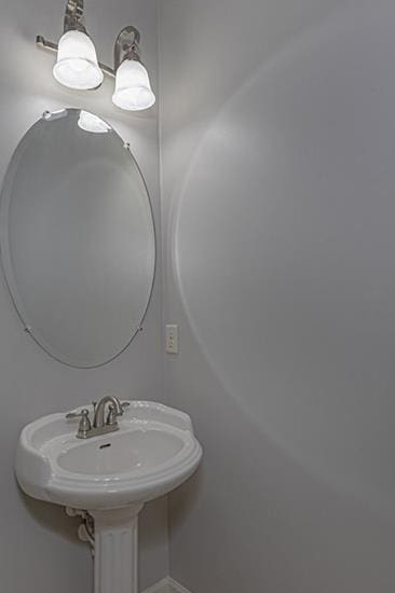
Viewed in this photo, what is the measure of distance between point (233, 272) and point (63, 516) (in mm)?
1052

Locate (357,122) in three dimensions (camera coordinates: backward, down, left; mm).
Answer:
(-1113, -469, -435)

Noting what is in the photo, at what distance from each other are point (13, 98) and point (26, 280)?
574 millimetres

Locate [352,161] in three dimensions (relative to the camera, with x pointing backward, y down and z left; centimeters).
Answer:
(-112, -37, -43)

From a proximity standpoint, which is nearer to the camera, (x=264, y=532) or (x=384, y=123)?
(x=384, y=123)

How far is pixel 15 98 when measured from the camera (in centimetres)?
139

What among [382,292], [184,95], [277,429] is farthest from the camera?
[184,95]

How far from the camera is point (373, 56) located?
1.08 metres

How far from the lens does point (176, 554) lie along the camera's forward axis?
1.72 metres

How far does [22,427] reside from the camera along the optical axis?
4.48 ft

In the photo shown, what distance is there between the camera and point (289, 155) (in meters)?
1.28

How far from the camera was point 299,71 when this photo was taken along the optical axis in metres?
1.26

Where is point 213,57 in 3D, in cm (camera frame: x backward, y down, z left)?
(-154, -86, -6)

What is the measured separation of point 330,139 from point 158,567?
179 centimetres

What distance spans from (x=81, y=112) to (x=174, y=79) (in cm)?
43

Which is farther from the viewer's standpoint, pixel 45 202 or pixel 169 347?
pixel 169 347

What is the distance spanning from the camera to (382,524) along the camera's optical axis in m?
1.04

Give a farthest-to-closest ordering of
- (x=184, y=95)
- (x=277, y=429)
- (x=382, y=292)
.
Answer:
(x=184, y=95), (x=277, y=429), (x=382, y=292)

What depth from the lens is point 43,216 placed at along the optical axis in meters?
1.46

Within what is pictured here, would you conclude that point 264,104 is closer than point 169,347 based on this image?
Yes

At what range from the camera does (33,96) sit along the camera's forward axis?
4.68 feet

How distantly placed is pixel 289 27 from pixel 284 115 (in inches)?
10.3

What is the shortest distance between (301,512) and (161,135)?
153cm
